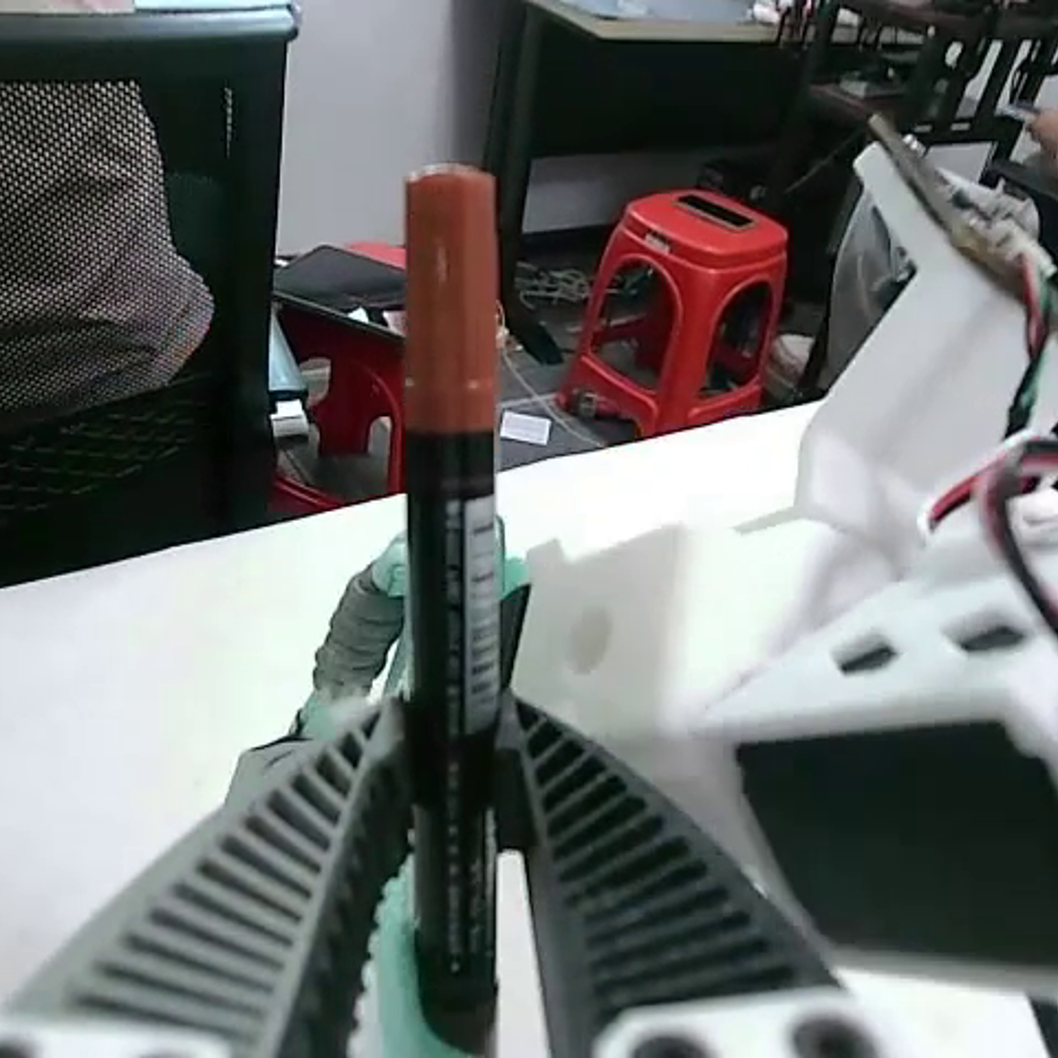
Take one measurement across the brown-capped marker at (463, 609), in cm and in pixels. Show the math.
Real span ~ 1.2 cm
Edge pixels: (406, 609), (501, 609)
Span in pixels = 501 - 406 = 95 px
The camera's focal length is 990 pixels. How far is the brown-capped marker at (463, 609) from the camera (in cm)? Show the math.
Distance = focal length * real span / span in pixels = 990 * 1.2 / 95 = 12.5 cm
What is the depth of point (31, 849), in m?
0.380
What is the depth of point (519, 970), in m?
0.352
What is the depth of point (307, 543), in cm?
52.2
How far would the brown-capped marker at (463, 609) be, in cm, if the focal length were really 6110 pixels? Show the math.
Distance = focal length * real span / span in pixels = 6110 * 1.2 / 95 = 77.2 cm
